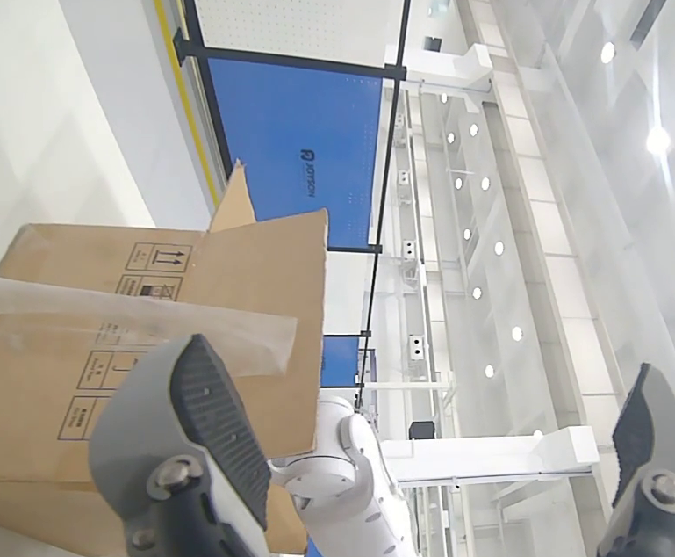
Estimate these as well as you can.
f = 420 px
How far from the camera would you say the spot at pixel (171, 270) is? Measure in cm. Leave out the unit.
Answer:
39.6
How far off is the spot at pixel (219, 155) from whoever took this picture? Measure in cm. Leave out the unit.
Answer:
308.0
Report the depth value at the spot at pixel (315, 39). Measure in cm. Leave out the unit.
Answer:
245.0
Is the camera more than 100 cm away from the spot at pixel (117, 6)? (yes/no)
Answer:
Yes
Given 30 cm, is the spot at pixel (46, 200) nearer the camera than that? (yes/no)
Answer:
No
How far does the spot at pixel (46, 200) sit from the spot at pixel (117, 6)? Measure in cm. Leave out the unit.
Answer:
183.9
